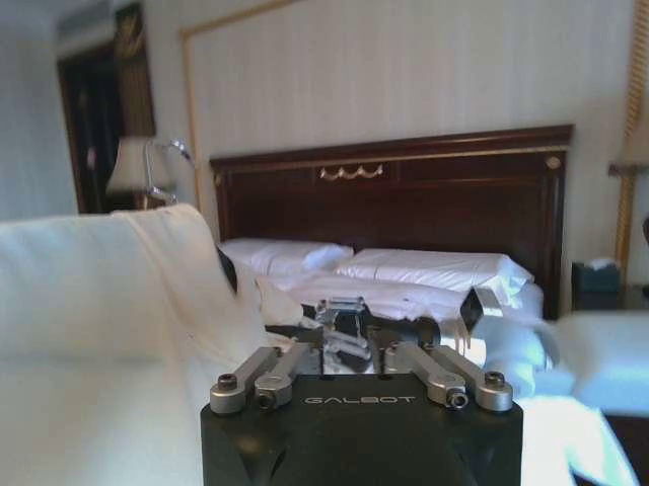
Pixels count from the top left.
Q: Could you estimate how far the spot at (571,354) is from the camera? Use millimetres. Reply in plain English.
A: The estimated depth of the spot at (571,354) from the camera is 442 mm.
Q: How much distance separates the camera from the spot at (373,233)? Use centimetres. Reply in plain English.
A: From where the picture was taken, the spot at (373,233) is about 203.6 cm away.
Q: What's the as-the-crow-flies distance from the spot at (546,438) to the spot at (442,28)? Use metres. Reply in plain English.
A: The Euclidean distance from the spot at (546,438) to the spot at (442,28) measures 1.693 m.
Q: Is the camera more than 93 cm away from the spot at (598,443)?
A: No.
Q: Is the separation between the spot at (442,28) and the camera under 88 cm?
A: No.
